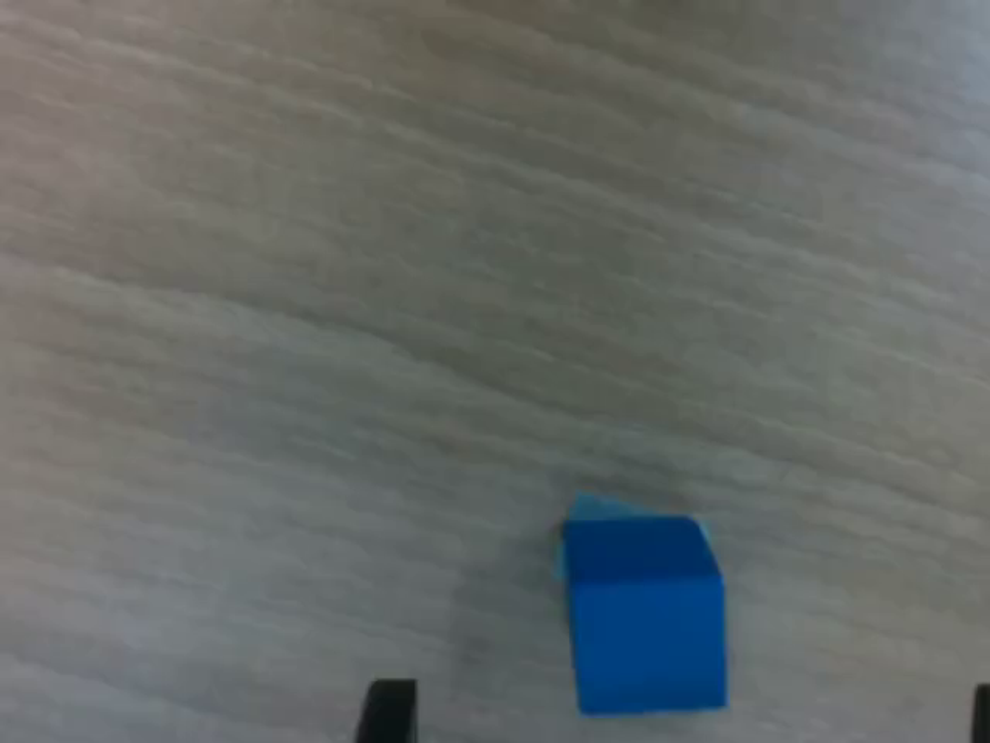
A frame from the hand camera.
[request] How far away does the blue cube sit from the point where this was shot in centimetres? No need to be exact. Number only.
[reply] 16
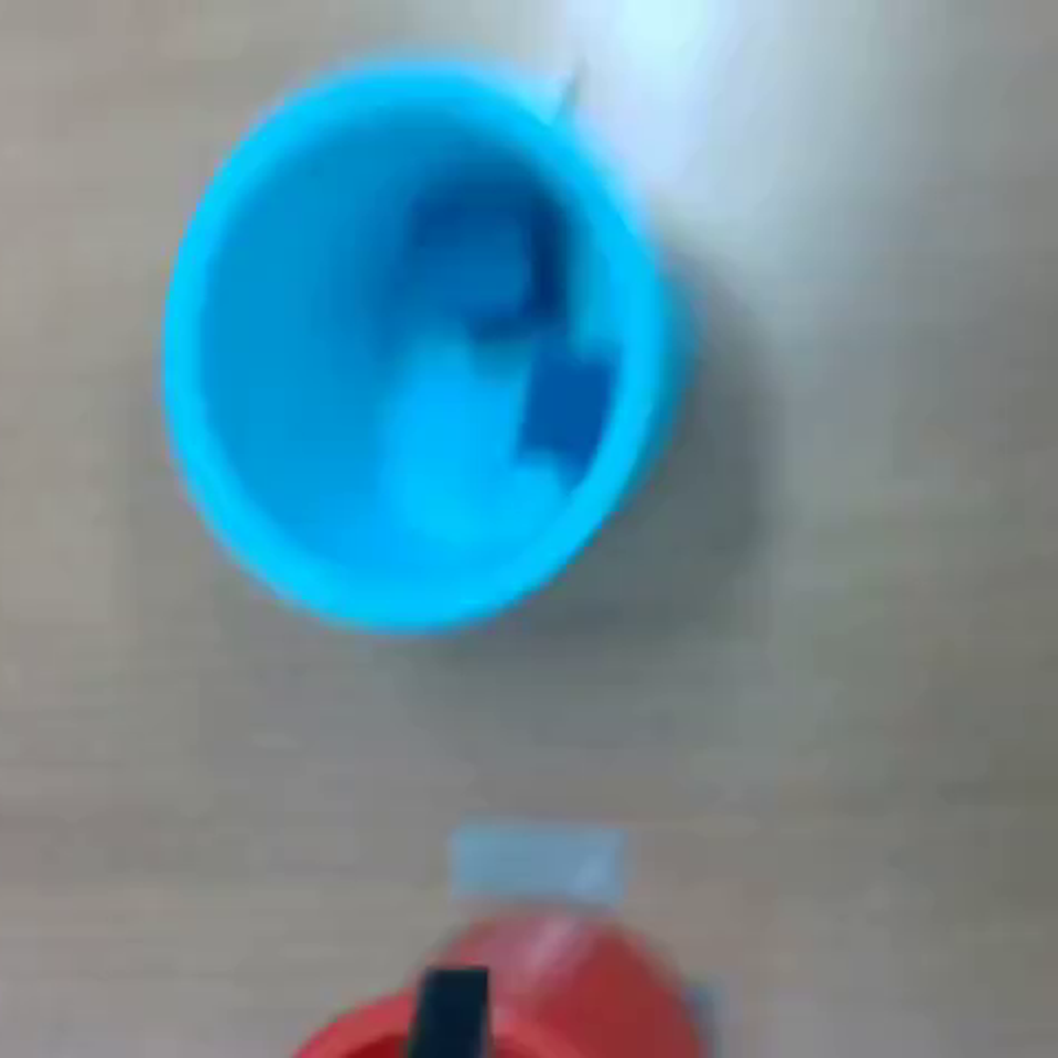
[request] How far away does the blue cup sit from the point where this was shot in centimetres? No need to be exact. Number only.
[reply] 32
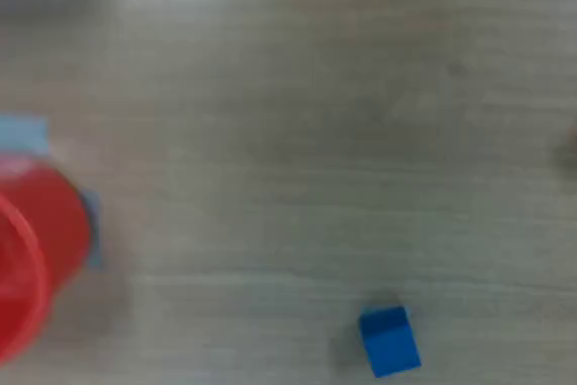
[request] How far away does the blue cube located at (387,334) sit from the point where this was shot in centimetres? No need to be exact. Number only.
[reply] 32
